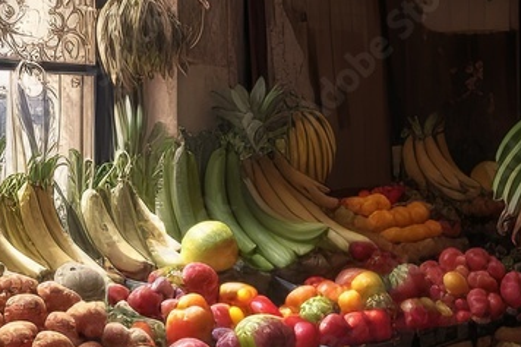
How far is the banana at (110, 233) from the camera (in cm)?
437.1
